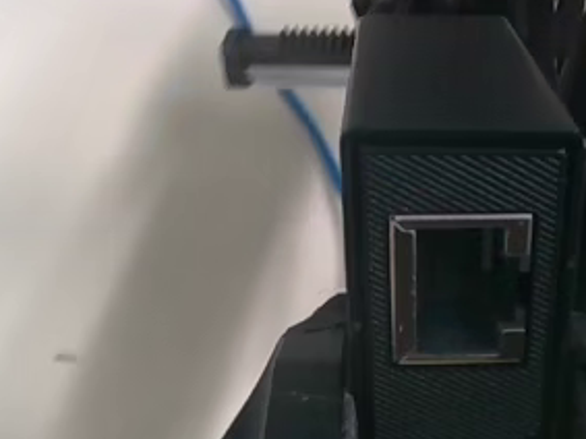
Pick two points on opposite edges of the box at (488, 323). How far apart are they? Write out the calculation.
True size ≈ 2.0 cm
Opposite edges: (353, 323), (566, 323)
Size in the image = 566 - 353 = 213 px
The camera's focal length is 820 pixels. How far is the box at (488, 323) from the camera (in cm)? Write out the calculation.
Depth = focal length × true size / size in the image = 820 × 2.0 / 213 = 7.7 cm
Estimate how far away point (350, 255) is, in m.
0.076
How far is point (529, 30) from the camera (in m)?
0.164
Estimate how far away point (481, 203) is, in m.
0.073
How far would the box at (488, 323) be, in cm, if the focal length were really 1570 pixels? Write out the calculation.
Depth = focal length × true size / size in the image = 1570 × 2.0 / 213 = 14.7 cm
